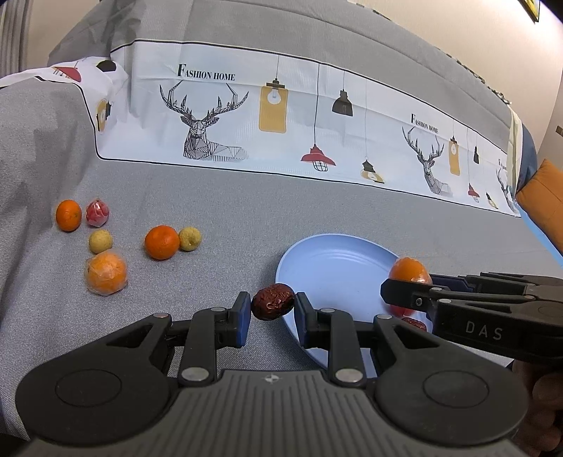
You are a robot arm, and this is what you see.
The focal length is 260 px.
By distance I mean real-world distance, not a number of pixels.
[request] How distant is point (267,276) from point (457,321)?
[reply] Approximately 202 millimetres
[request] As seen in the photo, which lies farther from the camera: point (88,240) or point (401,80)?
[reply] Point (401,80)
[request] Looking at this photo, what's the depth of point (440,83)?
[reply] Approximately 610 millimetres
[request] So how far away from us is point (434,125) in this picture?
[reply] Approximately 646 millimetres
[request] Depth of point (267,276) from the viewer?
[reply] Approximately 279 millimetres
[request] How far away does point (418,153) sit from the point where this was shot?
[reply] Approximately 641 millimetres
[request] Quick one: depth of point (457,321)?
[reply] Approximately 102 millimetres
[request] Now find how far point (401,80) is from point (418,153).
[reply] Approximately 218 millimetres
